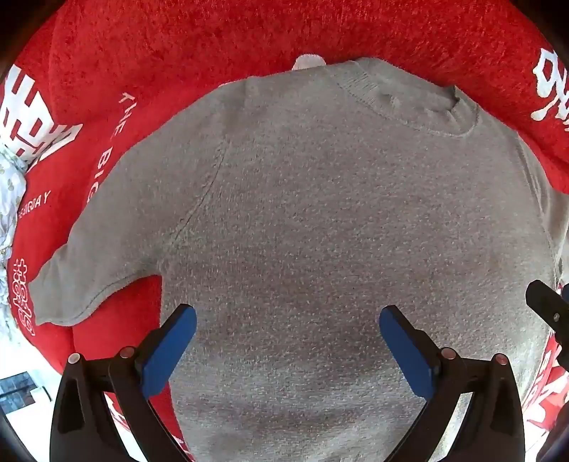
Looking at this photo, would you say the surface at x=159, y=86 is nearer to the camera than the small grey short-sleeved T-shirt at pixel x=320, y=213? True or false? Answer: False.
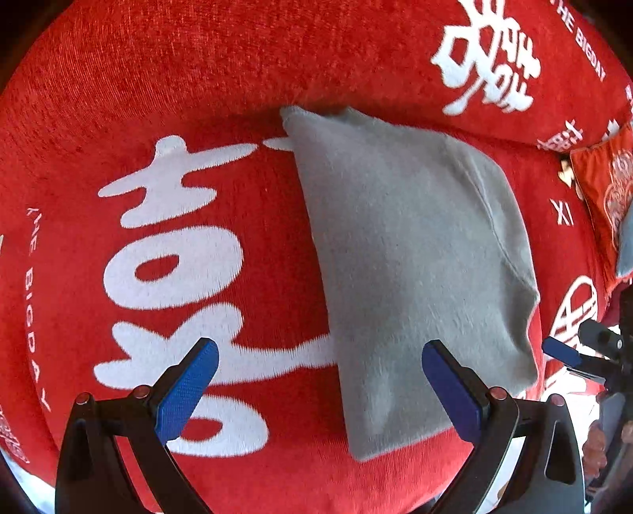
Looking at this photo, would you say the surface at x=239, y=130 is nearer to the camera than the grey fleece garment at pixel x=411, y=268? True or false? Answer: False.
